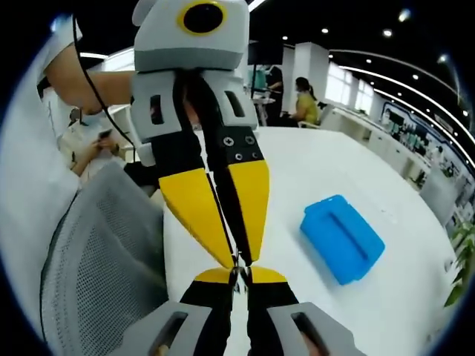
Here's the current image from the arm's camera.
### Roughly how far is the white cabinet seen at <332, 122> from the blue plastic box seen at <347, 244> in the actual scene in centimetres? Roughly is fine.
305 cm

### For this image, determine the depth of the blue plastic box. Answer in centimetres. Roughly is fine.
26 cm

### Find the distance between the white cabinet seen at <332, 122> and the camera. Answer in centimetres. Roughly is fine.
244 cm

